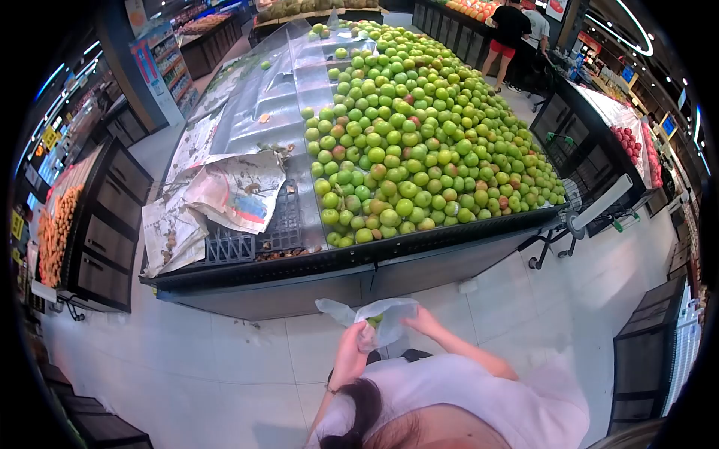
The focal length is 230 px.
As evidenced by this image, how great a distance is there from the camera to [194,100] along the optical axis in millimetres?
2014

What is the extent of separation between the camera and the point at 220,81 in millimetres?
911

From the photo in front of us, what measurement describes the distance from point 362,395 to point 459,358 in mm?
158

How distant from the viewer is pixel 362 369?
13.91 inches

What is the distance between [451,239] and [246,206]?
59.0 cm

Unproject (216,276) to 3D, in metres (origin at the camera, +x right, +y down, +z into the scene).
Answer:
(-0.400, 0.121, 0.529)

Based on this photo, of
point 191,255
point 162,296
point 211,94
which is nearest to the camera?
point 191,255

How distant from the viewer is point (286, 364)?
3.855 ft

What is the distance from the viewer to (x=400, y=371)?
0.899 feet

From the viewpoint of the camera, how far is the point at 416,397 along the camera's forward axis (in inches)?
8.06

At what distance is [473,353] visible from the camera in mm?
386

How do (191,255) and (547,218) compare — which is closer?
(191,255)

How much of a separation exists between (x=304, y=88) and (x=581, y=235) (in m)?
1.069

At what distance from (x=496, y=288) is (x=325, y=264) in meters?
1.245

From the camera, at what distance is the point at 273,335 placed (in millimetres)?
1262

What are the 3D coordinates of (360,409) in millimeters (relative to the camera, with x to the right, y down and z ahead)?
(-3, 195, 199)

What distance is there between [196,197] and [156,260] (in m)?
0.268

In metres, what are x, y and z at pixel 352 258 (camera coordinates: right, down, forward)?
(-0.029, 0.068, 0.588)

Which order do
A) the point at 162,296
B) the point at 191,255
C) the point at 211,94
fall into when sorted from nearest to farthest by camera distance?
1. the point at 191,255
2. the point at 162,296
3. the point at 211,94

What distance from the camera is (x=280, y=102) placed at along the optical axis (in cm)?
59.2

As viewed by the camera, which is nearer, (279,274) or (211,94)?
(279,274)

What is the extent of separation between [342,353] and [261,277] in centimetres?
37.1
